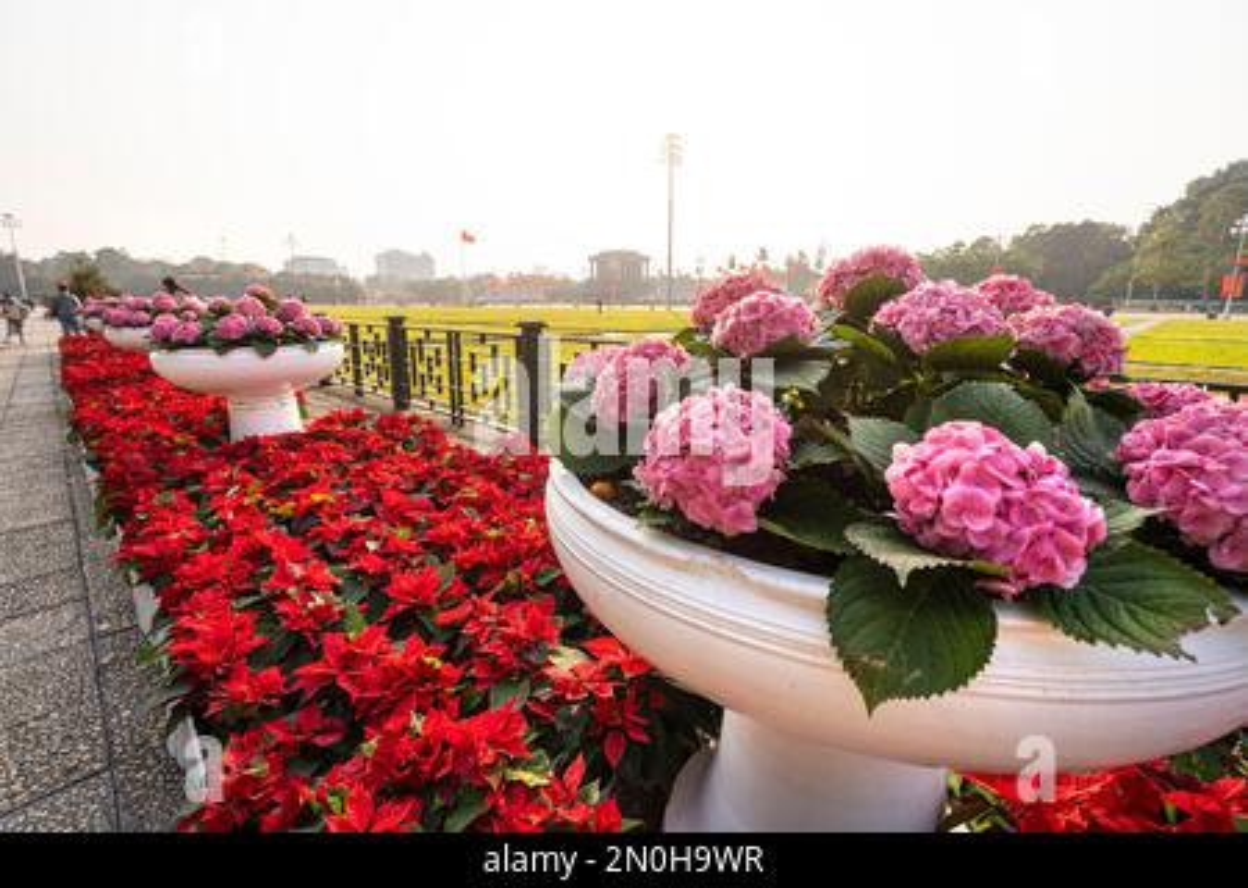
> If I drew a straight line from the spot at (1044,733) to the planter base at (800,789), how long would it be, in centimeters? Roughly is fine. Tell me briefly.
I'd say 35 cm.
> Estimate the distance from the camera to the pink hydrangea bloom cluster at (994,503). Use centimeters. Roughly is fine. Tell me briefly.
Depth: 64 cm.
> What depth would a depth sensor at the camera report for the planter base at (800,789), in centimeters? Roughly is fine. Tell me briefly.
That's 94 cm.
